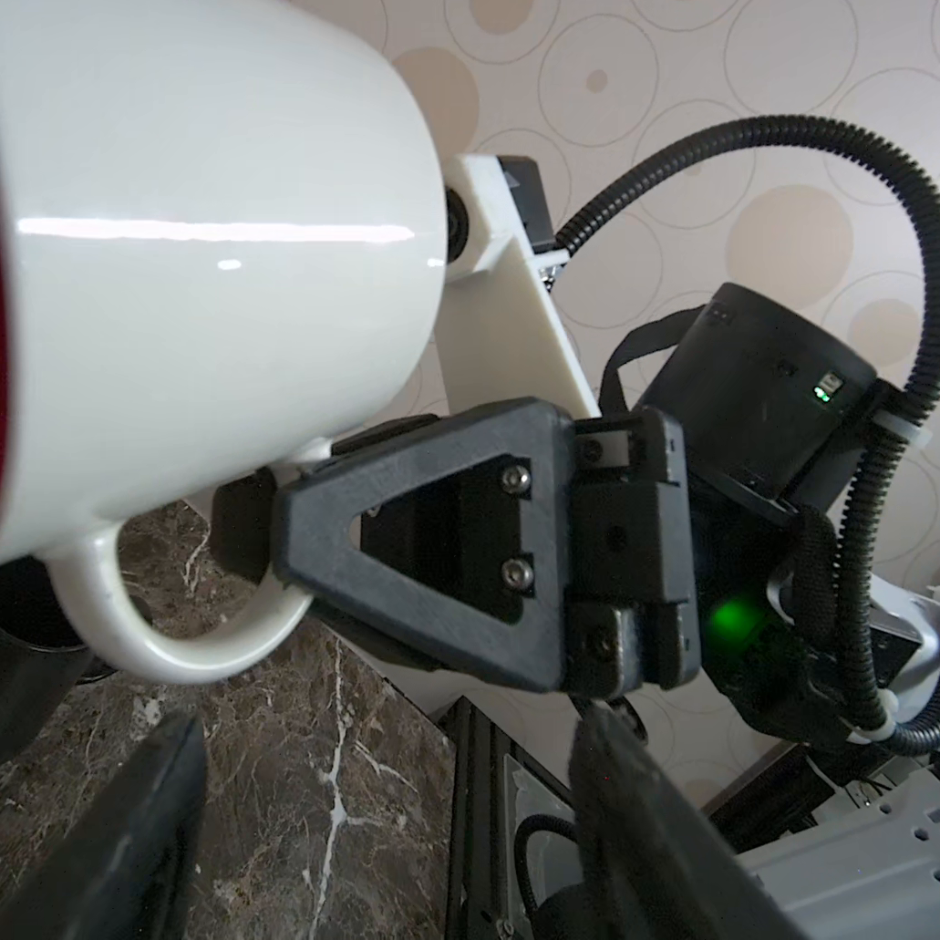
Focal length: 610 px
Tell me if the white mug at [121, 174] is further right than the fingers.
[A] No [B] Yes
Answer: A
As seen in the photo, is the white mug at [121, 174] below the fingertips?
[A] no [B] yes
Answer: A
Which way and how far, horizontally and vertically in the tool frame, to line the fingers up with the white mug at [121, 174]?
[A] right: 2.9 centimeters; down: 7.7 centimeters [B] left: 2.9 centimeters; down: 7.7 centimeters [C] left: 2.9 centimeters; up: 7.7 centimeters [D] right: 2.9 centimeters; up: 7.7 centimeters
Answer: C
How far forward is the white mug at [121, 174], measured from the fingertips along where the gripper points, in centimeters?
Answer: 0.8 centimeters
